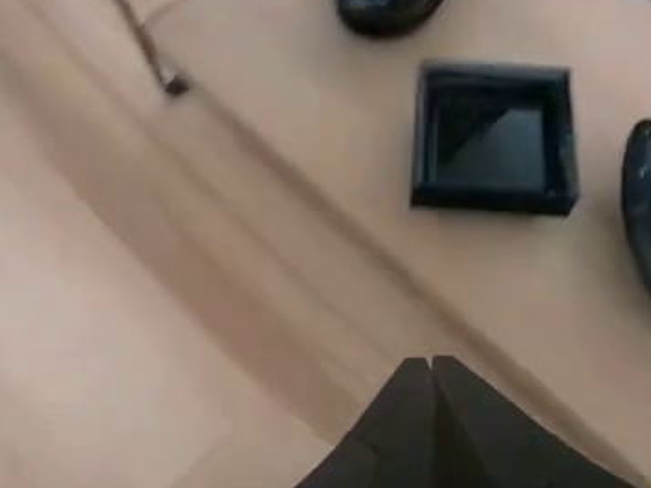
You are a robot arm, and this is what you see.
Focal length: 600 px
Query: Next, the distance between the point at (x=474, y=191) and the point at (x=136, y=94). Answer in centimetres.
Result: 21.4
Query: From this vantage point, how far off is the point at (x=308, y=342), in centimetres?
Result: 27.8
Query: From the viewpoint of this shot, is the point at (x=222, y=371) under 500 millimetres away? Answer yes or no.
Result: Yes.
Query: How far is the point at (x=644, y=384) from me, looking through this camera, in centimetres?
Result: 21.2
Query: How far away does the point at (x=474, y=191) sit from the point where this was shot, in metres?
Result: 0.228
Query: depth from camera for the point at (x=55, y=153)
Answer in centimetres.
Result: 33.7
